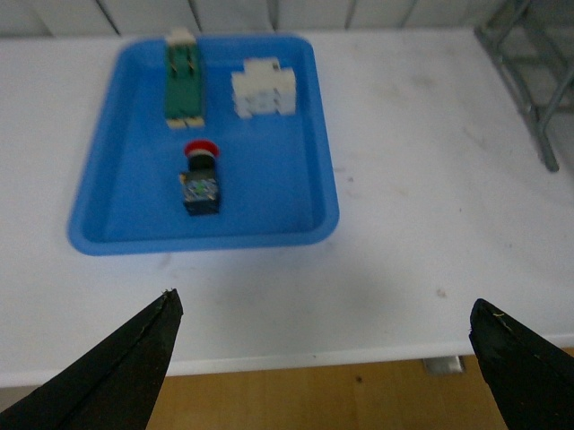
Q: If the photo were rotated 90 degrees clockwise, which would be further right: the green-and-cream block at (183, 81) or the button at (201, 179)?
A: the green-and-cream block
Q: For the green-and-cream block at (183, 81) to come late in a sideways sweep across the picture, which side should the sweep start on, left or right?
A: right
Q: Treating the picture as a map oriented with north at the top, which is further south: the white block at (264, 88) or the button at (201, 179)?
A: the button
